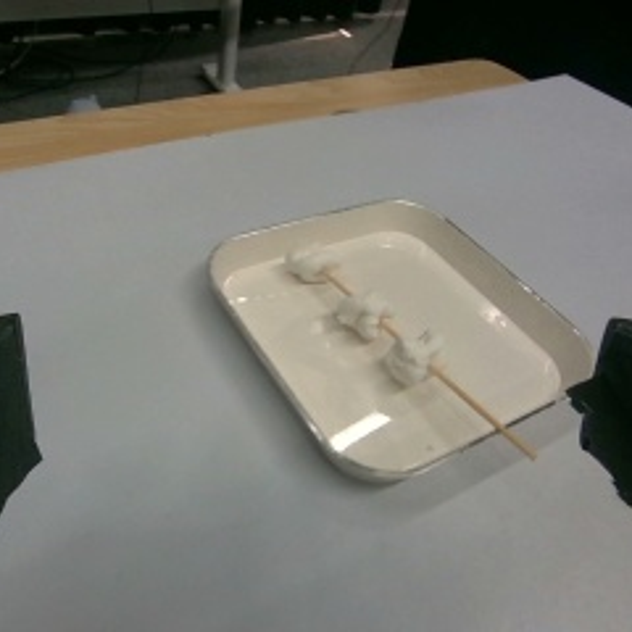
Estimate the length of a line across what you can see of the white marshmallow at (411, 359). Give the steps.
Physical size ≈ 2.5 cm
Endpoints: (395, 376), (434, 337)
Size in pixels = √((434 − 395)² + (376 − 337)²) = 55 px
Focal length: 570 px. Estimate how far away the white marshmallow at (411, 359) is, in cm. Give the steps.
Depth = focal length × physical size / size in pixels = 570 × 2.5 / 55 = 25.9 cm
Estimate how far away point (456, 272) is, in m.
0.324
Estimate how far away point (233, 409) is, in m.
0.245
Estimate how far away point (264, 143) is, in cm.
40.8
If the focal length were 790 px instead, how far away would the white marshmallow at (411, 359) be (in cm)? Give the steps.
Depth = focal length × physical size / size in pixels = 790 × 2.5 / 55 = 35.9 cm
